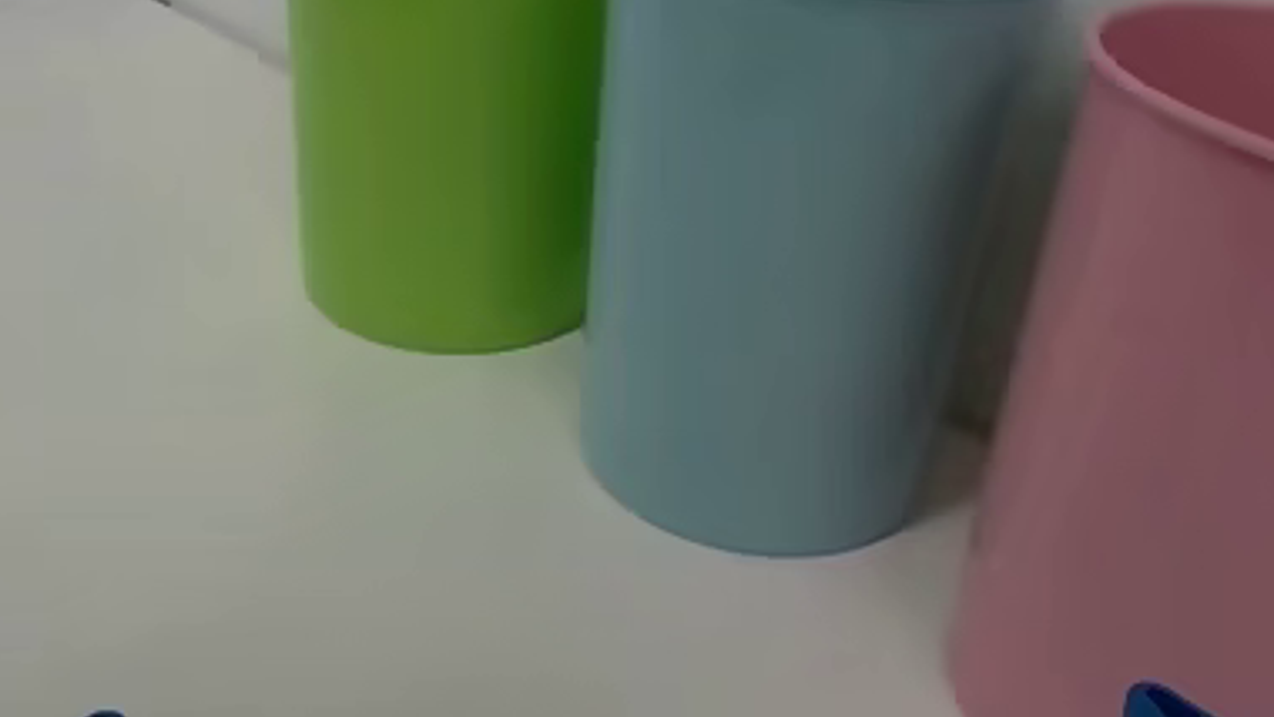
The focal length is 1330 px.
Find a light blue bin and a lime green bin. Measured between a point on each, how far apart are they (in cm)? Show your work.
Light blue bin: at (799, 142), depth: about 42.3 cm
Lime green bin: at (447, 8), depth: about 52.8 cm
Gap across the image: about 14.5 cm
Depth gap = 52.8 - 42.3 = 10.5 cm
Total distance = sqrt(gap across the image^2 + depth gap^2) = sqrt(14.5^2 + 10.5^2) = 17.9 cm
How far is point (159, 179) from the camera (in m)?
0.749
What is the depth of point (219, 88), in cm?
87.6
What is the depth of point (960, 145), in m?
0.430
